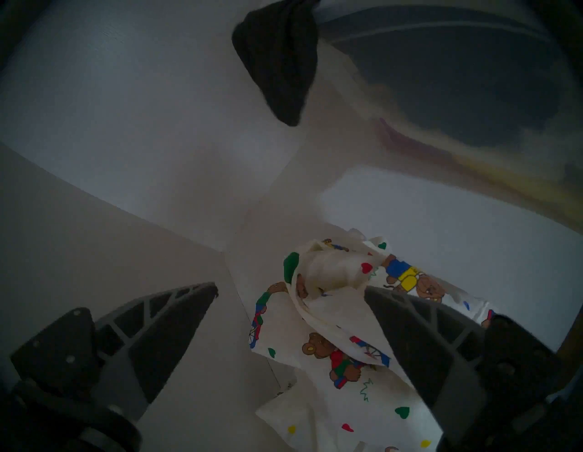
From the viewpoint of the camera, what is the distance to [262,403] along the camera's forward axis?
24.2 centimetres

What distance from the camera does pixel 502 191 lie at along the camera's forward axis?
0.197m

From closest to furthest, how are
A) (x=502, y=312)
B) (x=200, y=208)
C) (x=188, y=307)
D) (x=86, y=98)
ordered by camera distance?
(x=188, y=307)
(x=502, y=312)
(x=86, y=98)
(x=200, y=208)

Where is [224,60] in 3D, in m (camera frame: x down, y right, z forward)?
(-0.284, -0.113, 0.349)

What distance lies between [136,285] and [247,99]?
0.365m

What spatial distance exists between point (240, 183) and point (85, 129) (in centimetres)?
29.3

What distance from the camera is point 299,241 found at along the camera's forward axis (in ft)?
1.227

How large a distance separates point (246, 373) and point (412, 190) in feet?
1.050

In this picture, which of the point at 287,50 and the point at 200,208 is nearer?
the point at 287,50

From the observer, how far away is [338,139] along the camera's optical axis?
0.420 metres

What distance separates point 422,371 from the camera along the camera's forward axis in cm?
6.4

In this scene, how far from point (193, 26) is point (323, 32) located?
271 mm

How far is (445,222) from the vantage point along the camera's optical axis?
23.2 cm

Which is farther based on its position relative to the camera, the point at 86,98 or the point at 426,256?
the point at 86,98

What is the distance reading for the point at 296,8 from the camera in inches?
6.29

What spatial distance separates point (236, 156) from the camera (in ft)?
1.448

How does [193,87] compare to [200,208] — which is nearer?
[193,87]

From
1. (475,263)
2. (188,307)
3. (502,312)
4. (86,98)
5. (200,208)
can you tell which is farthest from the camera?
(200,208)

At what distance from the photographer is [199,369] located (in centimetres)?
22.9

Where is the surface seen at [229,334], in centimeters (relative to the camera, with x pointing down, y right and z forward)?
(16.1, -8.9, 31.3)

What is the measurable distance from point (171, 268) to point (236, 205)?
19.8 centimetres

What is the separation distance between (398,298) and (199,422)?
0.731 ft

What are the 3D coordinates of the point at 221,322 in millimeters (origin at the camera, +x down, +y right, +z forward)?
(148, -103, 324)
